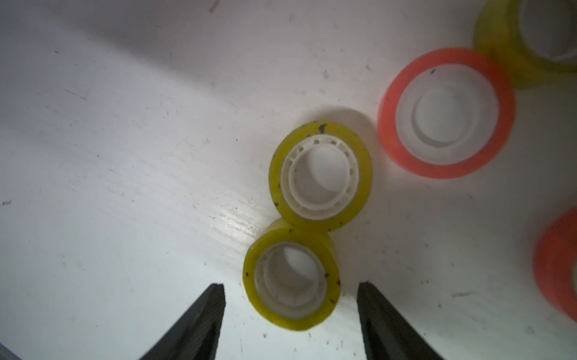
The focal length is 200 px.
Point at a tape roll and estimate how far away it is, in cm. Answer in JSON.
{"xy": [301, 278], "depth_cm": 11.4}
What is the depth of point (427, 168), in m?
0.09
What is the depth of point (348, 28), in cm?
9.8
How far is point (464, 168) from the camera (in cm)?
8.8
